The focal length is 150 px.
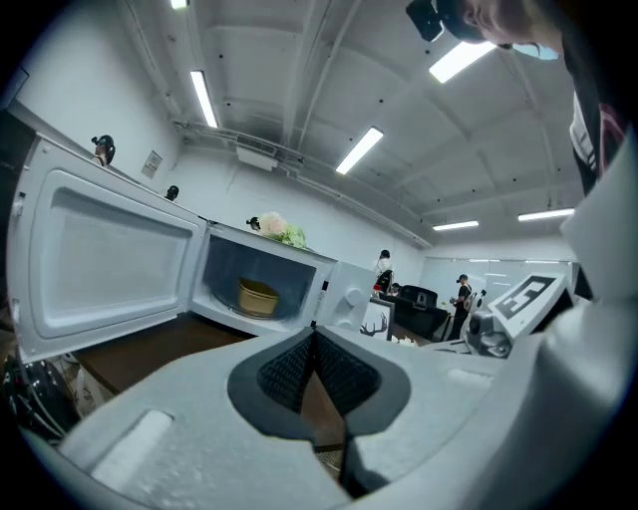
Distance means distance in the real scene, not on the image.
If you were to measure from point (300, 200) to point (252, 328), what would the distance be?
12.330ft

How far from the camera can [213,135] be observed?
2542 mm

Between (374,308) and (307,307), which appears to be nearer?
(307,307)

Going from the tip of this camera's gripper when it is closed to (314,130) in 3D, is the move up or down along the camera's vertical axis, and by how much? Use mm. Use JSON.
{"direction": "up", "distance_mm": 2636}

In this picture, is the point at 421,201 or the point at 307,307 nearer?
the point at 307,307

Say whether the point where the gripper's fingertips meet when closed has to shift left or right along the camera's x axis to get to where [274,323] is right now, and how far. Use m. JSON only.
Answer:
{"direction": "left", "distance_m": 0.125}

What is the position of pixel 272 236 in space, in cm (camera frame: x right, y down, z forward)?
(-12.4, -4.7, 41.0)

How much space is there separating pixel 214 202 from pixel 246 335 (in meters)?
3.950

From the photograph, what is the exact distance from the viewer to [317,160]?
2.869 meters

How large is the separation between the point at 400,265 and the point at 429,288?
1268mm

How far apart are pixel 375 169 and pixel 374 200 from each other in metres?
0.850

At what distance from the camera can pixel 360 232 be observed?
13.687 ft

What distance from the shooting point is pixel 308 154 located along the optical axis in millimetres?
3398

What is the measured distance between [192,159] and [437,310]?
5.517 metres

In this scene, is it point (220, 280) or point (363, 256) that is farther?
point (363, 256)

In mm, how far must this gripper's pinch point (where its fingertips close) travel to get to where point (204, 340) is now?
315

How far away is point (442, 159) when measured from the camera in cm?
231.4

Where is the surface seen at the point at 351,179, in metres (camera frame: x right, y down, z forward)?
(0.924, -1.981, 3.758)

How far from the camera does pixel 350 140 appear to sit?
2719 millimetres

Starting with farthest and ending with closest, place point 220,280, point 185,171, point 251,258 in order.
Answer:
point 185,171, point 251,258, point 220,280

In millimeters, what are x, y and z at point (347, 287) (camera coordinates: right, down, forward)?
(70, 79, 338)

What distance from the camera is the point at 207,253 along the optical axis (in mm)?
338

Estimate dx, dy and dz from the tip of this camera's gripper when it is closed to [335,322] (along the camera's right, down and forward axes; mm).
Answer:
(35, 107, 219)

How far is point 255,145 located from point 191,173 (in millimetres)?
1963

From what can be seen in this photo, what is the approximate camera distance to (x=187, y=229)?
0.256 m

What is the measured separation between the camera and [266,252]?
1.134 ft

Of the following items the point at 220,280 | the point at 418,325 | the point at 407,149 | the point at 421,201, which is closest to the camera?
the point at 220,280
